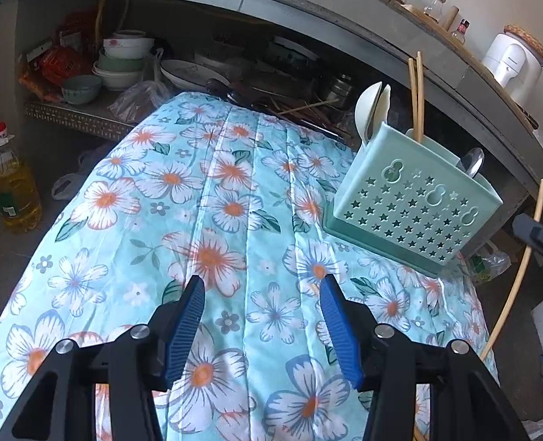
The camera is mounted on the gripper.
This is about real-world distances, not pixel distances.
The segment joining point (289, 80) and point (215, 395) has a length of 28.0 inches.
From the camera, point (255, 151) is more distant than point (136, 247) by 6.8 inches.
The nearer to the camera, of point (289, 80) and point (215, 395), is point (215, 395).
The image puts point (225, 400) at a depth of 5.4 inches.
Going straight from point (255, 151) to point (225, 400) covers 12.0 inches.
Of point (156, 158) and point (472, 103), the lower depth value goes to point (156, 158).
